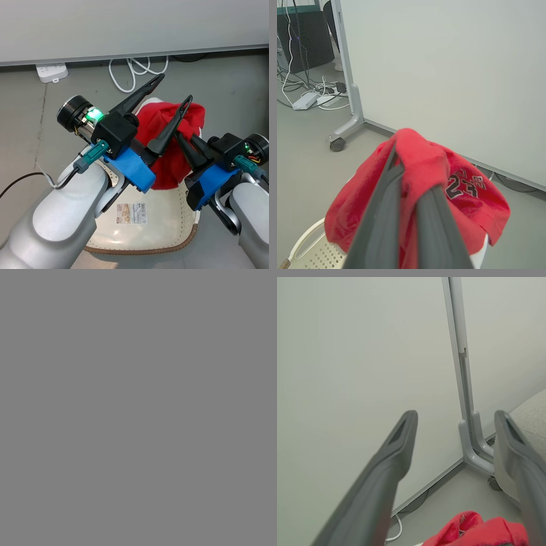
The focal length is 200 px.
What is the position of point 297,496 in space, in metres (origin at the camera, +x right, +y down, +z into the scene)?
(-0.256, 0.196, 0.542)

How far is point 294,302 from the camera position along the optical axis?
0.444 meters

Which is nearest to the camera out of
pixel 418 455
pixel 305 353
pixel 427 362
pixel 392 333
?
pixel 305 353

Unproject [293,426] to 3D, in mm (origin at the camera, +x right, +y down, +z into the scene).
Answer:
(-247, 32, 501)

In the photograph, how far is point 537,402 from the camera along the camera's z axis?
0.530 m

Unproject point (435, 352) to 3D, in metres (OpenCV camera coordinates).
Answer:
(0.074, -0.184, 0.631)

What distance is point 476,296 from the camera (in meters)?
0.654

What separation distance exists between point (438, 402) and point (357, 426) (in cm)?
26.2

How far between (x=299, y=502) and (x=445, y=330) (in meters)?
0.598

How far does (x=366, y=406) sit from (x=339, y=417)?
65 millimetres

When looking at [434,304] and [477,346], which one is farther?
[477,346]

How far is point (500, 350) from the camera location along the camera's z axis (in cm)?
78.9

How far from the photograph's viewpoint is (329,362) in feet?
1.648

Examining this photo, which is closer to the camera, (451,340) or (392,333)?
(392,333)

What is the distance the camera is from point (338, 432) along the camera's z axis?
0.552 m

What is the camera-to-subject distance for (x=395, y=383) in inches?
23.31

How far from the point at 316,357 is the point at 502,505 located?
27.51 inches

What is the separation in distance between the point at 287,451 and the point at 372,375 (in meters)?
0.245

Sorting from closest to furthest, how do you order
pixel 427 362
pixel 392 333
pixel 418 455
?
1. pixel 392 333
2. pixel 427 362
3. pixel 418 455

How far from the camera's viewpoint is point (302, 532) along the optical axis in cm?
56.7

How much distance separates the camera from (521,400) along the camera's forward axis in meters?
0.963

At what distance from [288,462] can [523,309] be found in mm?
975

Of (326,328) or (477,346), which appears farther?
(477,346)
